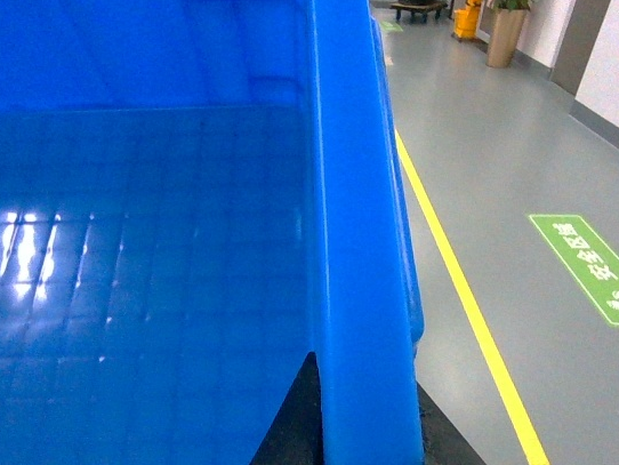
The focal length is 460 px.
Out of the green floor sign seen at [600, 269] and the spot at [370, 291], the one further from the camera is the green floor sign seen at [600, 269].
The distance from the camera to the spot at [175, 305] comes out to 24.5 cm.
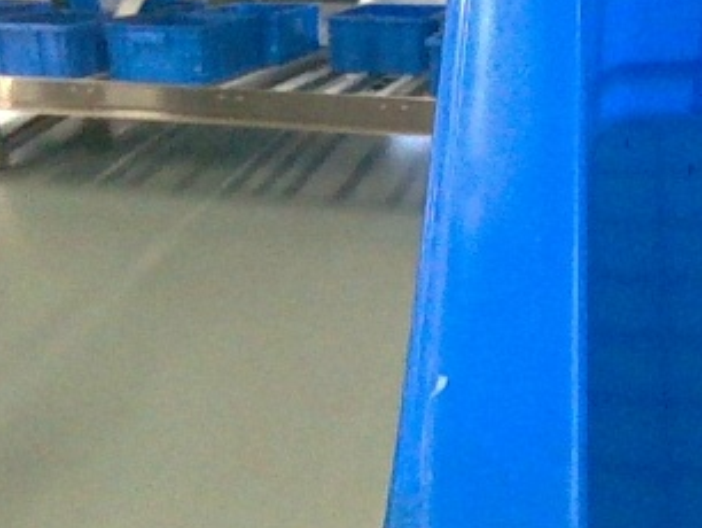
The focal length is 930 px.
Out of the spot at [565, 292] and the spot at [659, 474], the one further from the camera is the spot at [659, 474].
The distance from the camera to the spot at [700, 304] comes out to 27.0 cm.
